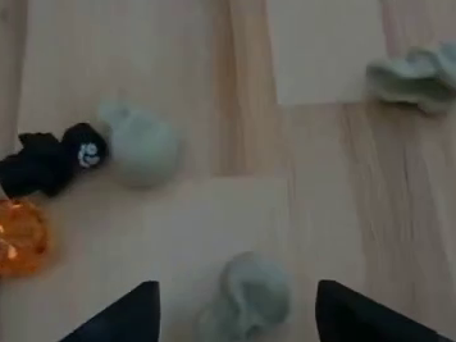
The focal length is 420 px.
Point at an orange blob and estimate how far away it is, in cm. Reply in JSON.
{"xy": [8, 236], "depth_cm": 12.3}
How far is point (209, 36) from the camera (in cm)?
15.7
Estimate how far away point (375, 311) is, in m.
0.08
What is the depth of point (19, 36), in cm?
16.1
